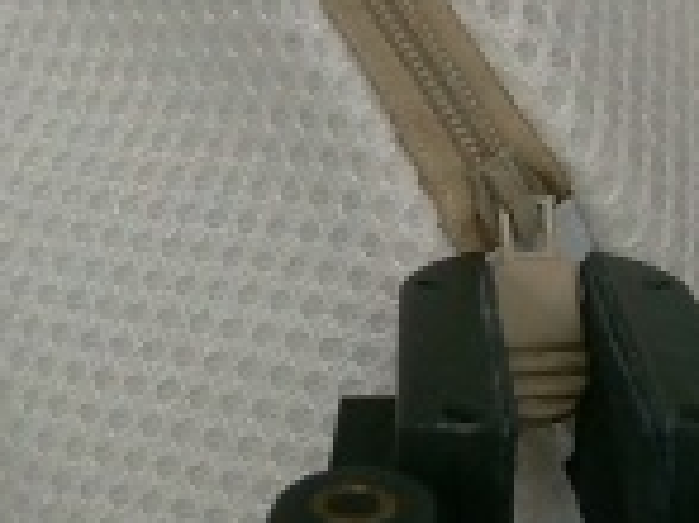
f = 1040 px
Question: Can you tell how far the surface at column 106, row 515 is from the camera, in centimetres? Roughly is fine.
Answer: 11 cm

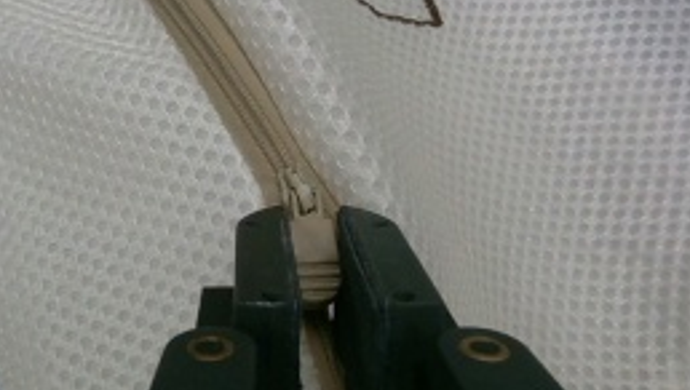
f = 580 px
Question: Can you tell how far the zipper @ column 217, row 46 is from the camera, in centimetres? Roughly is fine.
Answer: 11 cm

